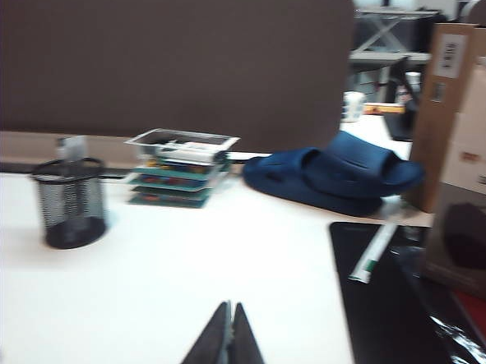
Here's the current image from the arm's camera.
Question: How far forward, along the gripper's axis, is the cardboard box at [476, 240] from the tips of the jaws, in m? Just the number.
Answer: 0.243

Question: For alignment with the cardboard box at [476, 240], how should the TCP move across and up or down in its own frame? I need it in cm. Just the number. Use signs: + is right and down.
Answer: (+22.8, +19.6)

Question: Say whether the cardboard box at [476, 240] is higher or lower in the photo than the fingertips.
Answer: higher

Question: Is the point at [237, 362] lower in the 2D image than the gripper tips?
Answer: yes

